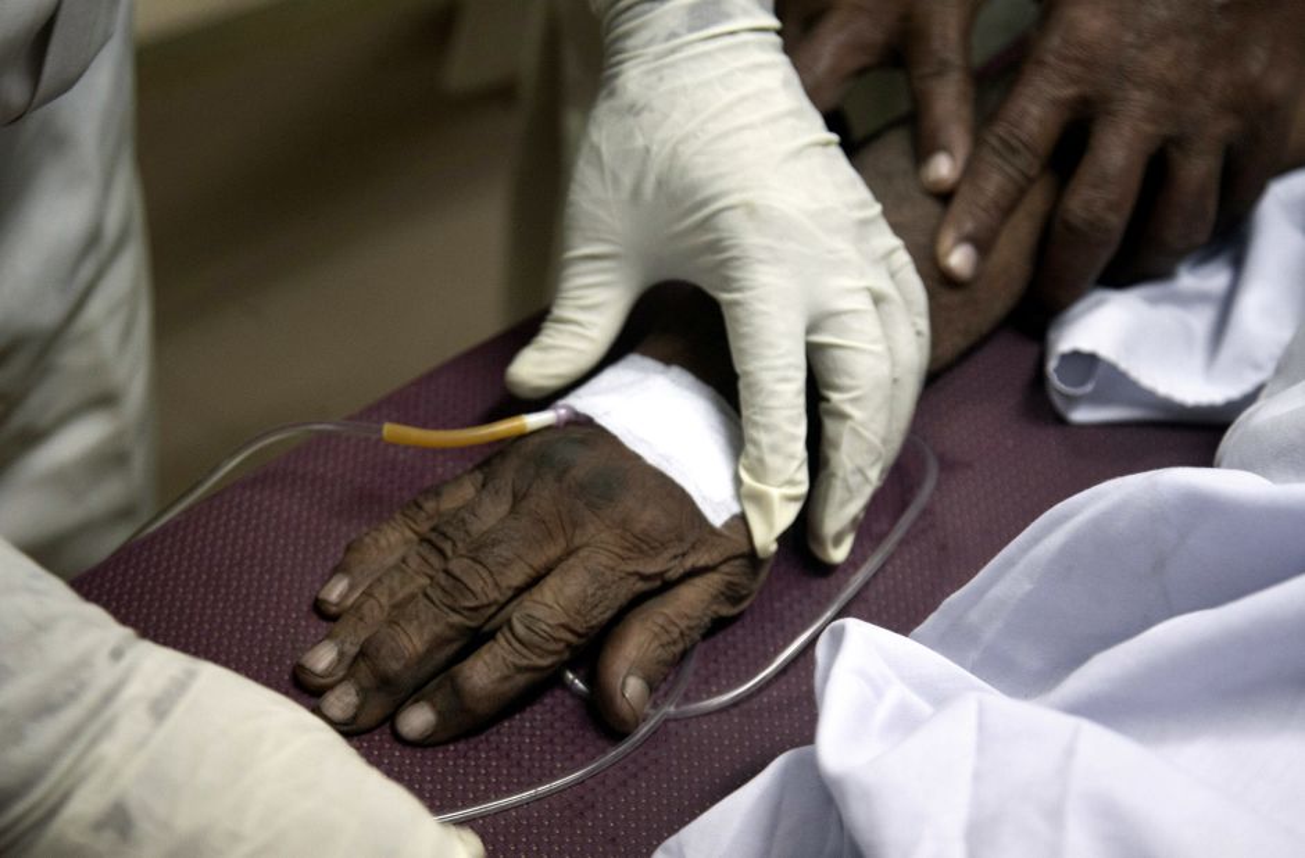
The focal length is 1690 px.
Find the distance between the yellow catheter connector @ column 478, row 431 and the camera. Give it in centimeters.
About 57.8 cm.

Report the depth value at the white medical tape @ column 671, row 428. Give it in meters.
Its depth is about 0.580 m.

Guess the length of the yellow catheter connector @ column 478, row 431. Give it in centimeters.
It comes to about 6.8 cm.

